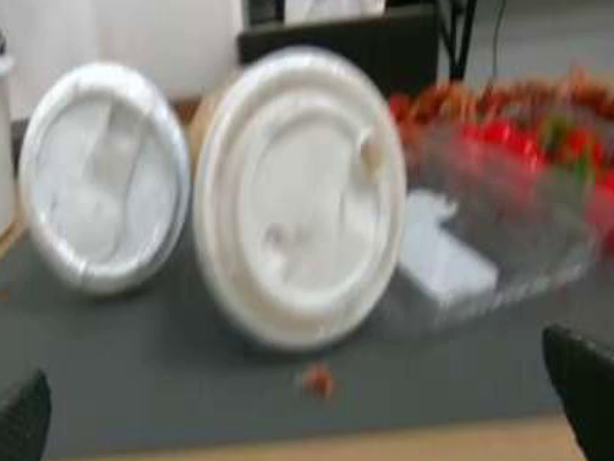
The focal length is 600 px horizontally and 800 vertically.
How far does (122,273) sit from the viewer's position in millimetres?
298

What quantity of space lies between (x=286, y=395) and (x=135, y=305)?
113mm

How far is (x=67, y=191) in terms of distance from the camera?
28.7 cm

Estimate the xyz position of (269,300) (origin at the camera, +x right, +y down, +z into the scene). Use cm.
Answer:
(-1.5, 2.0, 22.8)

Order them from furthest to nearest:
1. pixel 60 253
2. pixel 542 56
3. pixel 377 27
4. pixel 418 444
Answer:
pixel 542 56 > pixel 377 27 > pixel 60 253 > pixel 418 444

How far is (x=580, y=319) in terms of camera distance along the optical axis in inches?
9.89

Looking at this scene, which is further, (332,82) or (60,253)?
(60,253)

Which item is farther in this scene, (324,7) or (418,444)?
(324,7)

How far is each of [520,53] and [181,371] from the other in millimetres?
2816

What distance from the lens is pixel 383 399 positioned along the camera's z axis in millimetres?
215

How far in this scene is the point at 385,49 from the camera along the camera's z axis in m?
0.690

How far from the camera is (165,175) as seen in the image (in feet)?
0.974

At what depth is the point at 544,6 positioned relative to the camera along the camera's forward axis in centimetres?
276.4

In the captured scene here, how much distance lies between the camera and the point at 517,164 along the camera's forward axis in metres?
0.348

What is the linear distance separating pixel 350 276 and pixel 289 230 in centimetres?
2.9

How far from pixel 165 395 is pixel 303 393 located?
0.055 meters

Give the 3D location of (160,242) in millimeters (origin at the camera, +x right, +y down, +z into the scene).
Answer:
(-76, 5, 302)
